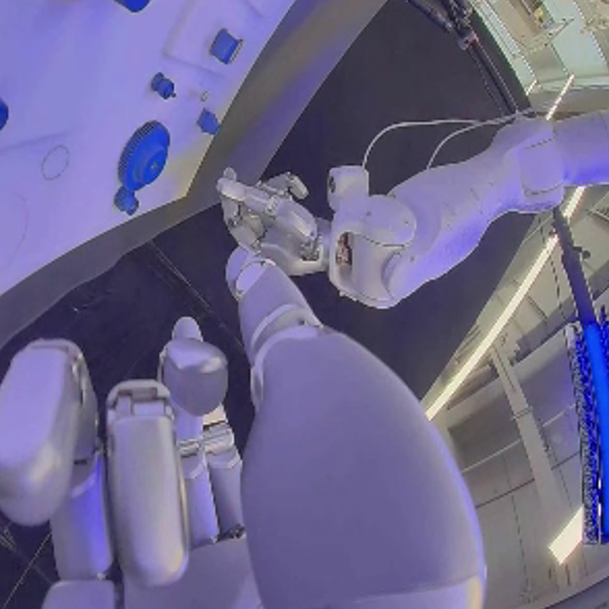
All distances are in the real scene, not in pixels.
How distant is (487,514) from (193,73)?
11.162ft

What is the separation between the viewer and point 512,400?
86.64 inches

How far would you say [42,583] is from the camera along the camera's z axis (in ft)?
0.964

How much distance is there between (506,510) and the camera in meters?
2.124

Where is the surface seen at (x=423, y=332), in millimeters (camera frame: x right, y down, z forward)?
(554, 88, 1245)

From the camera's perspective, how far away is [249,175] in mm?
708

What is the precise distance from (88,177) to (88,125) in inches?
1.81

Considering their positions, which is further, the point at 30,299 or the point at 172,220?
the point at 172,220

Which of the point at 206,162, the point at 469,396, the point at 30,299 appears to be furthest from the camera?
the point at 469,396

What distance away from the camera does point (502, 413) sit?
2419mm

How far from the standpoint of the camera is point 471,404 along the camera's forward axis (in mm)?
2655

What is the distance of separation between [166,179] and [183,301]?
510 mm

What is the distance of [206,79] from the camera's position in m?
0.261

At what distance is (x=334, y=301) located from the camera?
117.3 centimetres

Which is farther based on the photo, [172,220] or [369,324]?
[369,324]

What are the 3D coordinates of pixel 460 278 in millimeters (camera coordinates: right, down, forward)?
(734, -120, 1225)

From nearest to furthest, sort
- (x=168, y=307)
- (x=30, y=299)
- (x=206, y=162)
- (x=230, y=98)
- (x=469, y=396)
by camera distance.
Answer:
(x=30, y=299) → (x=230, y=98) → (x=206, y=162) → (x=168, y=307) → (x=469, y=396)

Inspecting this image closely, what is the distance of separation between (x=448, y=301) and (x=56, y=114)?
1.387 m

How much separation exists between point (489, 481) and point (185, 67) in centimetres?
336.3

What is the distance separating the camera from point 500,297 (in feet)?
8.686

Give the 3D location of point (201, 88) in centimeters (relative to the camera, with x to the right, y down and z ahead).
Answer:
(-10.4, -19.5, 26.6)

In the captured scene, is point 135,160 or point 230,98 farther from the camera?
point 230,98

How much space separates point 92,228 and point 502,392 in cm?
330.3
